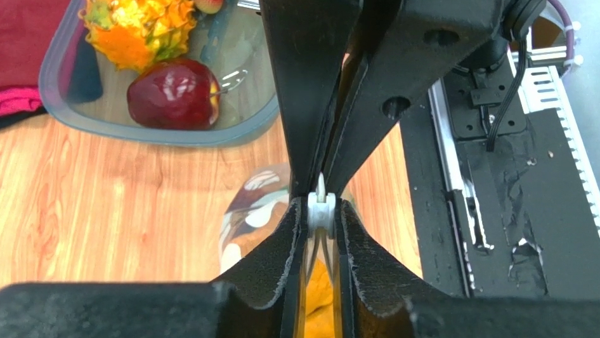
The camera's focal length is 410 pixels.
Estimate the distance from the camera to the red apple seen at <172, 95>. About 38.7cm.
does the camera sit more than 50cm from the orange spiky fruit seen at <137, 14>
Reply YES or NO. NO.
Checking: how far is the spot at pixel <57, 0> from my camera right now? About 49.4cm.
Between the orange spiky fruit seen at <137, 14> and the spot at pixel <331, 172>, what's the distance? About 32.5cm.
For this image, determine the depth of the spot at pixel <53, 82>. About 40.3cm.
